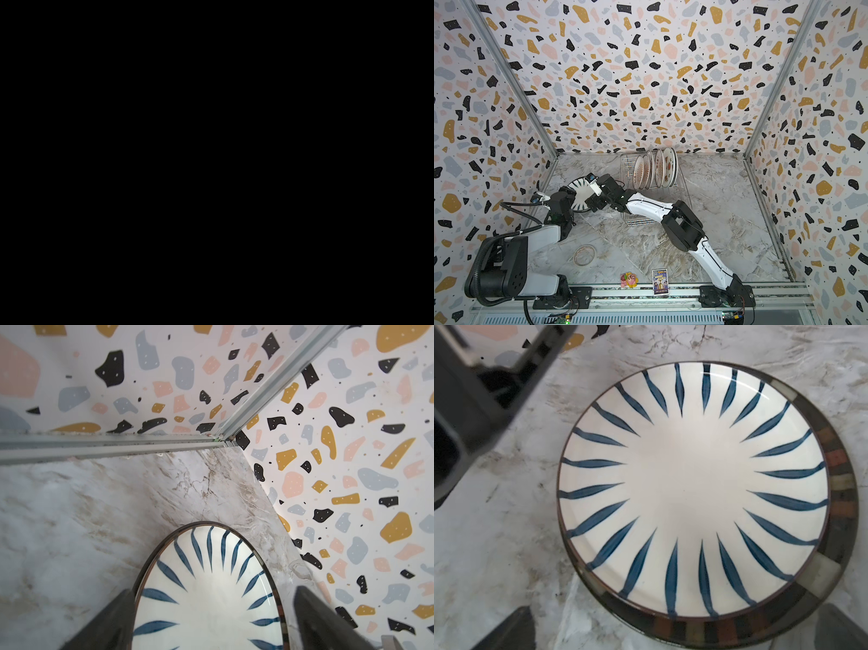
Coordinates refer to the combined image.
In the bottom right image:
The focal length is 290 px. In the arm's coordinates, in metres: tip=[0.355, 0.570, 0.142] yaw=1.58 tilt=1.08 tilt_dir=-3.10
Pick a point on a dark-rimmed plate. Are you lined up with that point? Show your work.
Dark-rimmed plate: pixel (840, 486)
Where the gripper would land if lowered vertically: (683, 644)
Gap right in the picture ≈ 0.119 m
Gap up in the picture ≈ 0.091 m
Picture right, in the arm's axes = (cos(yaw), sin(yaw)) = (cos(1.58), sin(1.58)) = (-0.009, 1.000)
Picture up, in the arm's axes = (-sin(yaw), cos(yaw)) = (-1.000, -0.009)
Move = gap right × picture right + gap up × picture up = 0.119 × (-0.009, 1.000) + 0.091 × (-1.000, -0.009) = (-0.092, 0.118) m
Target = tip + move = (0.355, 0.570) + (-0.092, 0.118) = (0.263, 0.688) m
Length of the move = √((-0.092)² + 0.118²) = 0.150 m
Lined up (within 0.02 m)? 0.150 ≥ 0.02, so no
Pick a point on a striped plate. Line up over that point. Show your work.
Striped plate: pixel (692, 486)
Where the gripper would land if lowered vertically: (683, 644)
Gap right in the picture ≈ 0.009 m
Gap up in the picture ≈ 0.097 m
Picture right, in the arm's axes = (cos(yaw), sin(yaw)) = (cos(1.58), sin(1.58)) = (-0.009, 1.000)
Picture up, in the arm's axes = (-sin(yaw), cos(yaw)) = (-1.000, -0.009)
Move = gap right × picture right + gap up × picture up = 0.009 × (-0.009, 1.000) + 0.097 × (-1.000, -0.009) = (-0.097, 0.008) m
Target = tip + move = (0.355, 0.570) + (-0.097, 0.008) = (0.258, 0.578) m
Length of the move = √((-0.097)² + 0.008²) = 0.097 m
Lined up to begin with (within 0.02 m)? 0.097 ≥ 0.02, so no
